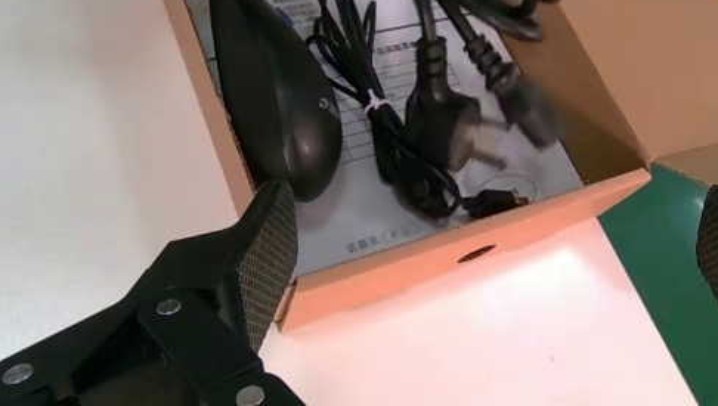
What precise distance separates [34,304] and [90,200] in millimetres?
46

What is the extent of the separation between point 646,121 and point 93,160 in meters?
0.258

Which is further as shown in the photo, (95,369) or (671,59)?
(671,59)

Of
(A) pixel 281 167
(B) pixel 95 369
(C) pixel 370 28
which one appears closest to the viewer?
(B) pixel 95 369

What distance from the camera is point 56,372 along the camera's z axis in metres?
0.096

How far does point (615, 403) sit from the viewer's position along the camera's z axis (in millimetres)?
313

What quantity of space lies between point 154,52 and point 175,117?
0.121 feet

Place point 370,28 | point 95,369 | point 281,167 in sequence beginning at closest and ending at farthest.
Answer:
point 95,369
point 281,167
point 370,28

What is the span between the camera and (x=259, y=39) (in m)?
0.265

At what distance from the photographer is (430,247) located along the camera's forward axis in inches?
9.90

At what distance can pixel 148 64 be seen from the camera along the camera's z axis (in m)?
0.320

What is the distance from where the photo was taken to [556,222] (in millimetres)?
309

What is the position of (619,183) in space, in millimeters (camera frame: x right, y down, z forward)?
(120, -9, 283)

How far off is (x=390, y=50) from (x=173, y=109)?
114mm

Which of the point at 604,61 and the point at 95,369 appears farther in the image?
the point at 604,61

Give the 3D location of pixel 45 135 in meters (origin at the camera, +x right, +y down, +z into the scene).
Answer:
(-0.130, -0.029, 0.294)

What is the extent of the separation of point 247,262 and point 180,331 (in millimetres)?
23

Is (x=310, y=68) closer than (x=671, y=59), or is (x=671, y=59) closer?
(x=310, y=68)

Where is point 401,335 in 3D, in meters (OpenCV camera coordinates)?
(0.020, 0.061, 0.300)

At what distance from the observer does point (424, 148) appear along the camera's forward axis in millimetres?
298

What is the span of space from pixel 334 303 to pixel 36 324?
111 millimetres

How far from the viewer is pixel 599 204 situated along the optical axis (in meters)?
0.303

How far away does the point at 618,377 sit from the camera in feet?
1.048
